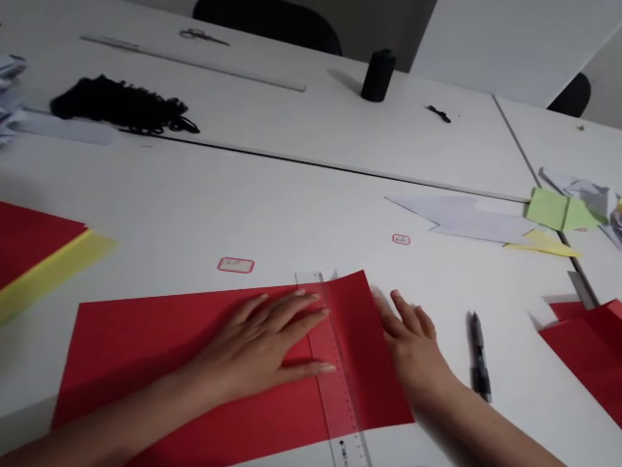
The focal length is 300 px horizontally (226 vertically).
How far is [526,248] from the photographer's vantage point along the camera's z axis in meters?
0.458

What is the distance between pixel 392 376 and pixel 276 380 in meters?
0.108

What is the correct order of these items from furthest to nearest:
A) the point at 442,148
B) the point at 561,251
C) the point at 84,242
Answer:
the point at 442,148 > the point at 561,251 > the point at 84,242

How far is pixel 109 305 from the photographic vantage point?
1.130ft

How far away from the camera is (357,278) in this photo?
0.350 metres

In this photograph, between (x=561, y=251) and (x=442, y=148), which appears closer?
(x=561, y=251)

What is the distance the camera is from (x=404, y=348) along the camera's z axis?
0.893ft

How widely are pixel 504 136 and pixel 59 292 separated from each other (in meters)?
0.898

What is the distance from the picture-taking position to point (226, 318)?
0.323 metres

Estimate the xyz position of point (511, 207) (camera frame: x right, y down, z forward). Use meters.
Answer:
(0.381, -0.069, 0.538)

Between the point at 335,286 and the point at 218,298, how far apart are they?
13.0 cm

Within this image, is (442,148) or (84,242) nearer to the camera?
(84,242)

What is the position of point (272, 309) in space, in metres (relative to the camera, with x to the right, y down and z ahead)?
(-0.039, 0.105, 0.318)

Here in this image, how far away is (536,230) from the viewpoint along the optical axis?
49.6 cm

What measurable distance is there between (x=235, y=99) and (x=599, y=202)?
756mm

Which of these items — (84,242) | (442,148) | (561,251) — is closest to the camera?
(84,242)

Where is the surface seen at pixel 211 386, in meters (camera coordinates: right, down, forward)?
(-0.079, 0.162, 0.240)

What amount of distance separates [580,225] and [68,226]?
2.592ft

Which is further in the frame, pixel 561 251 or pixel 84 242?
pixel 561 251

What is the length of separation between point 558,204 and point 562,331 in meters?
0.377

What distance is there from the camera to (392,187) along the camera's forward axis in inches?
20.72

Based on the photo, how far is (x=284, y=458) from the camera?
0.758 feet

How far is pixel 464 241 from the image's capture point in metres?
0.458
